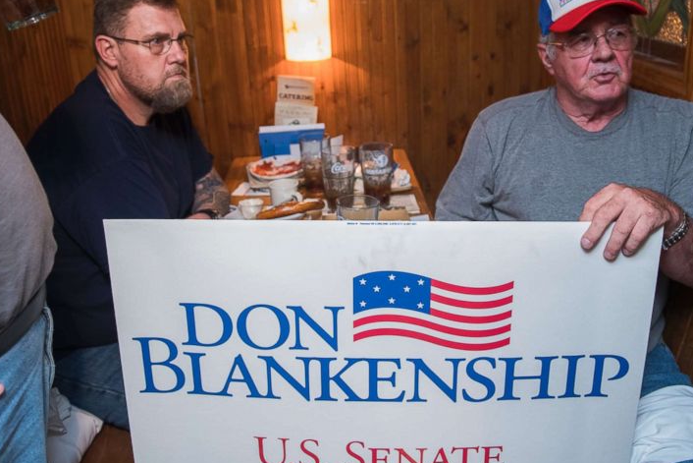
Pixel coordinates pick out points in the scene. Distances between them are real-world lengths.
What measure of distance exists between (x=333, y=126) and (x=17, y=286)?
8.03 ft

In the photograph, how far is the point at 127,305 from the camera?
1057 mm

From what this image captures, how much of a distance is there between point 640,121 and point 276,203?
3.80 ft

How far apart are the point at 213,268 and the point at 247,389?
0.22 meters

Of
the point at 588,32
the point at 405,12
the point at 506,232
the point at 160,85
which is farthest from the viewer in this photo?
the point at 405,12

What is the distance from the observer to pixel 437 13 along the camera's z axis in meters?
3.11

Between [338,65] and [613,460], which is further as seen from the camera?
[338,65]

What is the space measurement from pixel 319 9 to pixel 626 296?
2238mm

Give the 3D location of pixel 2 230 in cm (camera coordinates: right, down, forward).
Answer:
(-49, 0, 98)

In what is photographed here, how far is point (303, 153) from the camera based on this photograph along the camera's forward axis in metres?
2.40

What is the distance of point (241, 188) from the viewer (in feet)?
8.22

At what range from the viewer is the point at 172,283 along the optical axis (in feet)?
3.40

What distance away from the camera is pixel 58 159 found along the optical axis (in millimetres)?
1652

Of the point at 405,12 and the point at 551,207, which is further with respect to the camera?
the point at 405,12

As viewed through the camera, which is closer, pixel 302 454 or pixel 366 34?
pixel 302 454

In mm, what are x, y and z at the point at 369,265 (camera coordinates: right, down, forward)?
(34, 50, 1002)

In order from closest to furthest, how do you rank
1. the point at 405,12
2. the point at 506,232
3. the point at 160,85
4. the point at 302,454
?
the point at 506,232 < the point at 302,454 < the point at 160,85 < the point at 405,12

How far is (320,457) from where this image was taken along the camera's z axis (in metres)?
1.15

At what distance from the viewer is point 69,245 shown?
5.36ft

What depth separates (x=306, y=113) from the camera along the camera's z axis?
3183 mm

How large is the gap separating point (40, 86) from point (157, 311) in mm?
2068

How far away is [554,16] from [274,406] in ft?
3.58

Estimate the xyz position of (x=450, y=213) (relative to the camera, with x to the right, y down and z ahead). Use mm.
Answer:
(271, -47, 1767)
